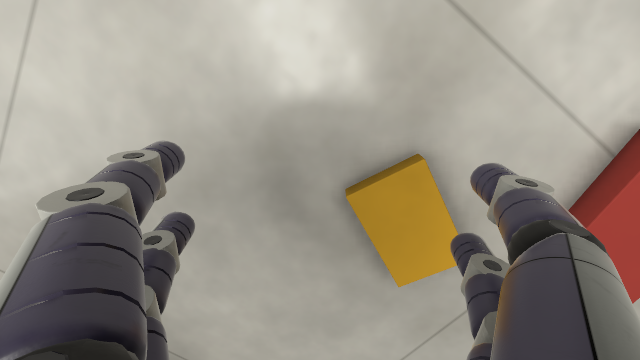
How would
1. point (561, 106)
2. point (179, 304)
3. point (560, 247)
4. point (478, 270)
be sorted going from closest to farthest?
point (560, 247)
point (478, 270)
point (561, 106)
point (179, 304)

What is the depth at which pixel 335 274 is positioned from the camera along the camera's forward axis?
1.525 ft

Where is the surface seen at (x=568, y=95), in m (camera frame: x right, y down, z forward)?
(0.324, -0.110, 0.338)

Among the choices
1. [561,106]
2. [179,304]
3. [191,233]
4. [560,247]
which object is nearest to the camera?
[560,247]

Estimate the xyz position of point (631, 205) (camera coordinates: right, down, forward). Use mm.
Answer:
(417, 34, 347)

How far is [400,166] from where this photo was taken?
1.203ft

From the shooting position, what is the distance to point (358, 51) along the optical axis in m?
0.331

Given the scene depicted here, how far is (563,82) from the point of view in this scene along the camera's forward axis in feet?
1.091

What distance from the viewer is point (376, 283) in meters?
0.468

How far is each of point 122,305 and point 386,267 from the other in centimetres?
44.2

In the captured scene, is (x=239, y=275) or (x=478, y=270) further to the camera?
(x=239, y=275)

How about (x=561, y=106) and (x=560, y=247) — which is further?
(x=561, y=106)

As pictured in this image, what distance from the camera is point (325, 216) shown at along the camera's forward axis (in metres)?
0.422

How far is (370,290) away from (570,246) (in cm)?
42.8

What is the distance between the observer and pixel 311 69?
34.1 cm

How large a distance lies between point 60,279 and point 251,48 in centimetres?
33.7

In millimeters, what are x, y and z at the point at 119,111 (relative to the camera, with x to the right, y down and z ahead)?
(-290, -99, 375)

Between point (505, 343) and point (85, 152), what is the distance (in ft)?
1.758

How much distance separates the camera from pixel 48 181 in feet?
1.388

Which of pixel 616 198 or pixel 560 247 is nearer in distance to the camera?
pixel 560 247

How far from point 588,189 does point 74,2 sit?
29.24 inches

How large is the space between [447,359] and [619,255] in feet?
1.141

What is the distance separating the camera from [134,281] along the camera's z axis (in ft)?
0.241
